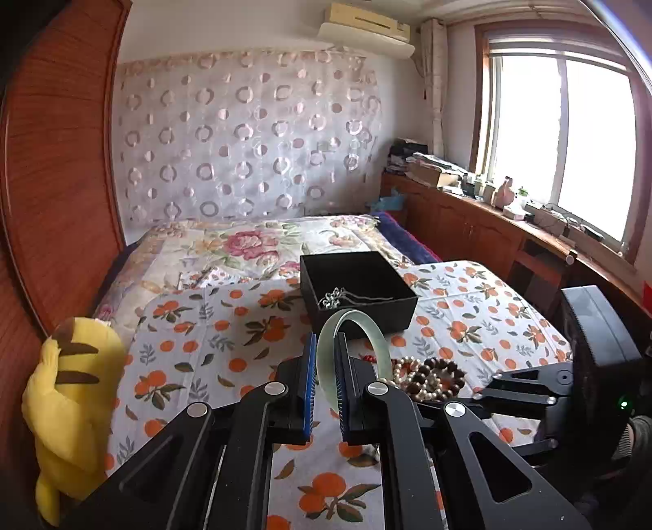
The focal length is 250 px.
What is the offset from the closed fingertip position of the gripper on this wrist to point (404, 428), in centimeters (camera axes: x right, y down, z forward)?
(2.3, 0.8, -7.1)

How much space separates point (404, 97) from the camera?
6.143 ft

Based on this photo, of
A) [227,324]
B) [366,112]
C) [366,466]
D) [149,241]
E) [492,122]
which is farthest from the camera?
[366,112]

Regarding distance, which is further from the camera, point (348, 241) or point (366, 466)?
point (348, 241)

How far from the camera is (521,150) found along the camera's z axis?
1283 mm

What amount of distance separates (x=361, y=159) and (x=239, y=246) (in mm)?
1520

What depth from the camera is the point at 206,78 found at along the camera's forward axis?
4.351ft

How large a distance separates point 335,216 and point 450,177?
98.5 centimetres

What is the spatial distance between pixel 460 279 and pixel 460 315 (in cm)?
12.5

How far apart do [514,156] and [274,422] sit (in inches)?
87.02

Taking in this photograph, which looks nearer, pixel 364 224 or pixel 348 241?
pixel 348 241

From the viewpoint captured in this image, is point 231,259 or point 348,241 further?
point 348,241

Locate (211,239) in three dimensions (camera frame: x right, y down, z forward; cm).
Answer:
(-58.0, -19.5, 117.2)

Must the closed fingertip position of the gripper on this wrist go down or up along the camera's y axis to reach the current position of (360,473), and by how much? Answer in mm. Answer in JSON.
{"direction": "down", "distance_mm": 133}

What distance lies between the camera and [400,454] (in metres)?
0.050

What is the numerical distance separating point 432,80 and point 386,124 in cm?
65.3

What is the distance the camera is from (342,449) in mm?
186

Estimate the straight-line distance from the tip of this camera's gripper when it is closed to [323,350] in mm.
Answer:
7

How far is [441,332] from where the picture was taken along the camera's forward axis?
0.321 m

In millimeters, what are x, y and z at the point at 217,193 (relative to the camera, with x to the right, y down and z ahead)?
(-894, -697, 1864)

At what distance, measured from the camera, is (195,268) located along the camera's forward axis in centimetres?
91.4

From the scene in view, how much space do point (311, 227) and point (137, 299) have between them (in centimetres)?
95.6

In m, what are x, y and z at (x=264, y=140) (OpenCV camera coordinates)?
(-0.492, -1.104, 1.773)

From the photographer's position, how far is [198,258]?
99.3cm

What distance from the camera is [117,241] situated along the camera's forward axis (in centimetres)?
90.7

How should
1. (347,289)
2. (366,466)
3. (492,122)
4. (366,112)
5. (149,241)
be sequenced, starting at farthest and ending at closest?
(366,112)
(492,122)
(149,241)
(347,289)
(366,466)

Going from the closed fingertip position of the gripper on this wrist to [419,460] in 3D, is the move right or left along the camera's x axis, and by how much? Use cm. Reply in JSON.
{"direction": "right", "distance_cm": 2.4}
